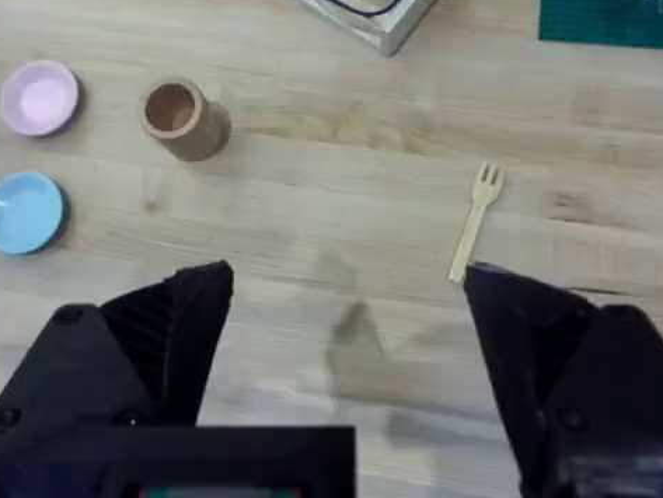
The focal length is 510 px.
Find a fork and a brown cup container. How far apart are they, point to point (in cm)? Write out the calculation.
Fork: at (491, 176), depth ~ 46.4 cm
Brown cup container: at (187, 119), depth ~ 47.4 cm
Gap in the image plane ~ 28.4 cm
Depth gap = 47.4 - 46.4 = 1.0 cm
Distance = sqrt(gap in the image plane**2 + depth gap**2) = sqrt(28.4**2 + 1.0**2) = 28.4 cm
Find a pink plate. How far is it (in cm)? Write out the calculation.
Position in the image: (39, 91)
Edge pixels: (0, 98), (77, 98)
Size in the image = 77 - 0 = 77 px
True size ~ 8.0 cm
Depth = focal length * true size / size in the image = 510 * 8.0 / 77 = 53.0 cm
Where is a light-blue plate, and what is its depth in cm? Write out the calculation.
Position in the image: (21, 218)
Edge pixels: (22, 173), (22, 253)
Size in the image = 253 - 173 = 80 px
True size ~ 7.7 cm
Depth = focal length * true size / size in the image = 510 * 7.7 / 80 = 49.1 cm
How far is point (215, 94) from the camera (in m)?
0.50
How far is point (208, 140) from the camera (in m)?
0.47
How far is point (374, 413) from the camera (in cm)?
43.4
